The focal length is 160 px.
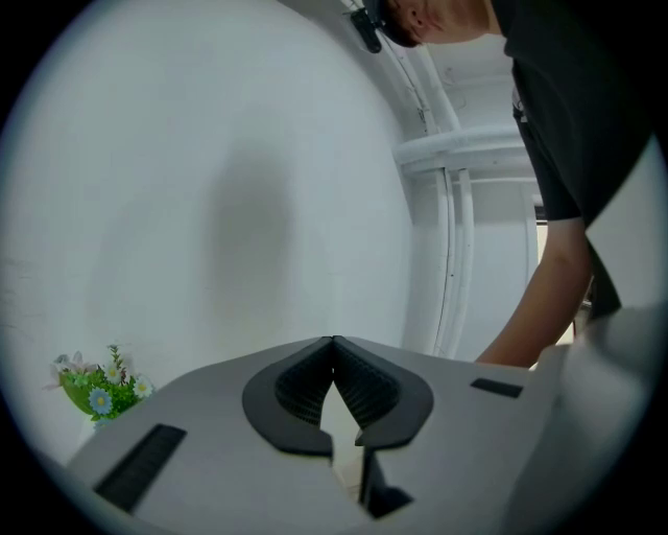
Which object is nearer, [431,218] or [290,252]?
[290,252]

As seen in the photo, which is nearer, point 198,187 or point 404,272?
point 198,187

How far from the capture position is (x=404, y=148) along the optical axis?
3.380ft

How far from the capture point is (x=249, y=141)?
33.6cm

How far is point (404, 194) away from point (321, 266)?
3.879ft

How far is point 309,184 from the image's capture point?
1.650 ft

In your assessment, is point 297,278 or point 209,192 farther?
point 297,278

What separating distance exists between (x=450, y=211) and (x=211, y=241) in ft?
5.130

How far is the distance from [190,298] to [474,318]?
1.877m

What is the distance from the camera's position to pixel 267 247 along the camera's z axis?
407 mm

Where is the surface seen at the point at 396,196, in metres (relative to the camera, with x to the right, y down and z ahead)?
(0.486, -0.543, 1.124)

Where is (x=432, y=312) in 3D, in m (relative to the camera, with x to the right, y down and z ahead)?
(0.903, 0.425, 1.272)

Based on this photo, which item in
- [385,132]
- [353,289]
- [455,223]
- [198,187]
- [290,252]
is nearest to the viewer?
[198,187]

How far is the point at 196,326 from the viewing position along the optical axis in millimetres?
272

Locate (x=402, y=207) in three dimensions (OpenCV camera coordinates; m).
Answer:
(0.588, -0.508, 1.243)

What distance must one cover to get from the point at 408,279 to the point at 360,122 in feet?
4.353

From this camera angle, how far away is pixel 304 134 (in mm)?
467

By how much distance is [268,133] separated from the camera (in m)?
0.372

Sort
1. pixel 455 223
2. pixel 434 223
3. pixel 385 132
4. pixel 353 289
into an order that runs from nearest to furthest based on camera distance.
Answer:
pixel 353 289 → pixel 385 132 → pixel 455 223 → pixel 434 223

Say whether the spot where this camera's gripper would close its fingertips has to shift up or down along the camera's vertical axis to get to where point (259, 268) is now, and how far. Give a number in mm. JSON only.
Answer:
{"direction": "up", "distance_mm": 49}

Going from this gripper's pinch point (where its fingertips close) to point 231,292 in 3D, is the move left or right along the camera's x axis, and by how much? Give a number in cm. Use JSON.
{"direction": "left", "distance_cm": 25.4}

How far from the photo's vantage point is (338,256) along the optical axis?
63.5 centimetres

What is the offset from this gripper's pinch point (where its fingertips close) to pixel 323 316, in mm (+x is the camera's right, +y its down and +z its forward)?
(-48, 133, 465)

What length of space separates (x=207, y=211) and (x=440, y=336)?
170.9 centimetres

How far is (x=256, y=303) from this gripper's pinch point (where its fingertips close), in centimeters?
35.0

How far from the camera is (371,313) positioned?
2.847 ft

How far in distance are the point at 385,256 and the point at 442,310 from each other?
77.2 cm
